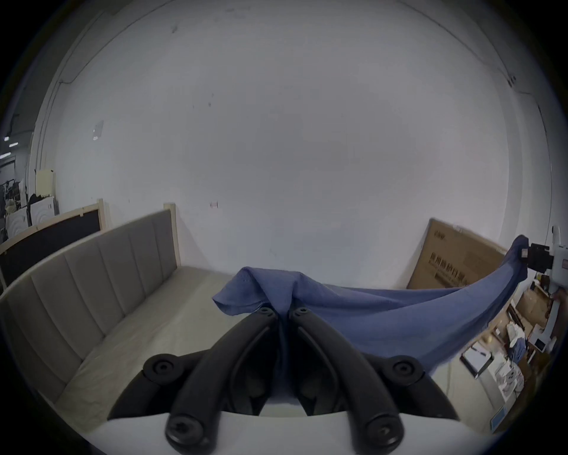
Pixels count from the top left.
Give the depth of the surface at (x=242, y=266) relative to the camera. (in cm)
Looks like 91.7 cm.

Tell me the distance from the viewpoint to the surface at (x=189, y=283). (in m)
About 0.759 m.

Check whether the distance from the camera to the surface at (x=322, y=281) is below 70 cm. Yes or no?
no

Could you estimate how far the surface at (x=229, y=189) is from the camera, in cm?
Estimated at 79.8 cm.

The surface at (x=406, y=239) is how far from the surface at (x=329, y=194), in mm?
It comes to 550 mm.

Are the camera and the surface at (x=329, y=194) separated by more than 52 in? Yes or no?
no

